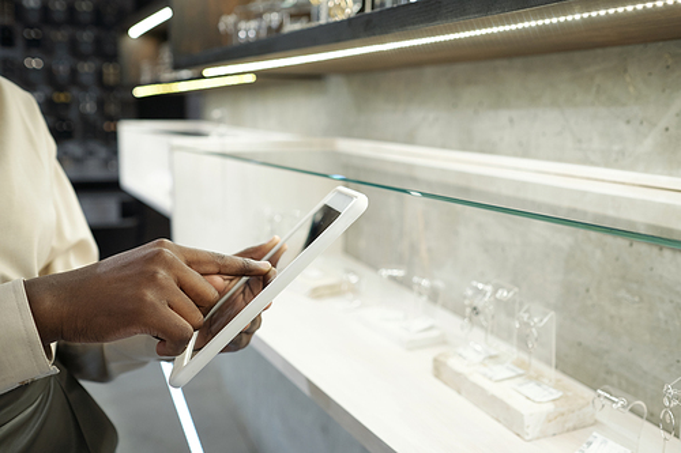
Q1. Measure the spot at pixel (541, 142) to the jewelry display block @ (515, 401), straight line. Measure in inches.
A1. approx. 16.2 inches

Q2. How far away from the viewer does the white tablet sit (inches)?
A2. approx. 30.1 inches

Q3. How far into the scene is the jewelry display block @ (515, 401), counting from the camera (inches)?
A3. approx. 37.7 inches

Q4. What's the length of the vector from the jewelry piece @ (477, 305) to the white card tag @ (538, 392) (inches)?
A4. approx. 6.8 inches

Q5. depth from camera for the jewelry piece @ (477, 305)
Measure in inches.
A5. approx. 44.4 inches

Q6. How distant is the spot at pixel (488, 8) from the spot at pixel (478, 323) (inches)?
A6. approx. 16.3 inches

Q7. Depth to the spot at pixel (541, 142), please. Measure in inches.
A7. approx. 48.0 inches

